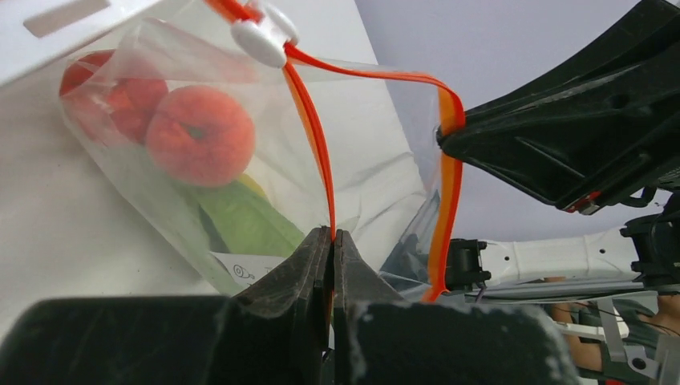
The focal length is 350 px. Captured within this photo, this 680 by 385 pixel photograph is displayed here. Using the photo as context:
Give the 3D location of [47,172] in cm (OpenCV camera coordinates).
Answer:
(-20.7, -1.6, 24.0)

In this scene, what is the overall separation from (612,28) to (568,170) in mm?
75

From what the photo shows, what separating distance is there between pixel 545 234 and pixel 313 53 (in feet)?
2.190

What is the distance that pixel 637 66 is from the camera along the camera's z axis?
0.559ft

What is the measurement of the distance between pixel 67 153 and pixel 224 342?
29.2 cm

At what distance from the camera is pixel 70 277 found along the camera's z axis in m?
0.238

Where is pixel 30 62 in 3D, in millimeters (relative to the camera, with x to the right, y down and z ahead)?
(-113, -48, 124)

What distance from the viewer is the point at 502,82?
70.7cm

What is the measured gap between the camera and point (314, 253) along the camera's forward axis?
110 millimetres

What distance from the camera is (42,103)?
0.803 ft

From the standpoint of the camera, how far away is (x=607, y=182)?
0.186 metres

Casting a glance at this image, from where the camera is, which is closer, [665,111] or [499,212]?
[665,111]

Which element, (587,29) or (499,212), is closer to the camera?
(587,29)

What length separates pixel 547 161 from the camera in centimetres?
18.6

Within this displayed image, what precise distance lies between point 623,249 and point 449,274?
0.231 meters

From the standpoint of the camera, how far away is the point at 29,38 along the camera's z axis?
0.125 meters

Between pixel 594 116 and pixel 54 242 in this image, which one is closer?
pixel 594 116
